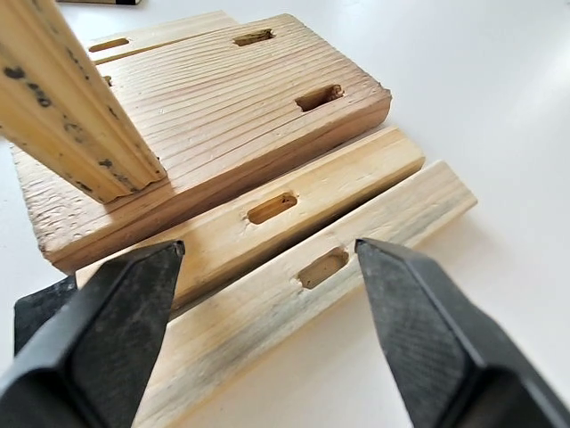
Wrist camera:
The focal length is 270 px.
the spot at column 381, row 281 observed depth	8 cm
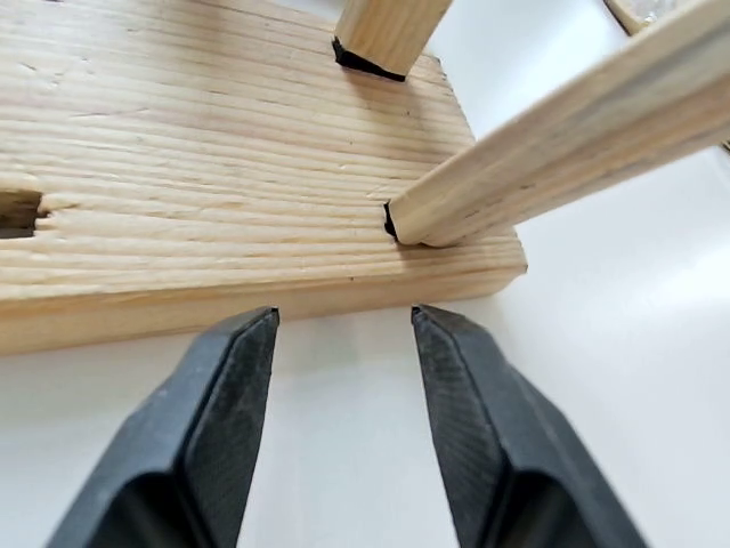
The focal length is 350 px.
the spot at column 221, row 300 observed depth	9 cm
